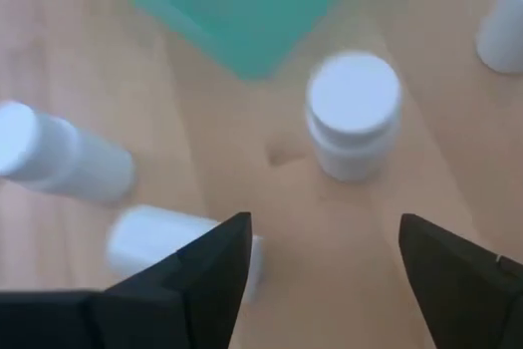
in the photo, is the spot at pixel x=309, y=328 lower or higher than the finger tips The spot at pixel x=309, y=328 is lower in the photo.
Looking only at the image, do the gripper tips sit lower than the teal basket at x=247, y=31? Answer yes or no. Yes.
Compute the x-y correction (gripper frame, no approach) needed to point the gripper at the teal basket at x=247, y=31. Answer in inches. Shift 1.8 inches left and 2.9 inches up.
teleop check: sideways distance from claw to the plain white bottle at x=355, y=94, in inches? About 0.5 inches right, I think.
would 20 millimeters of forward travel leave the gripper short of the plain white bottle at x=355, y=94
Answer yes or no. yes
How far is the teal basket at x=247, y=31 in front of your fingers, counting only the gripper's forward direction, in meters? Roughly 0.161 meters ahead of the tips.
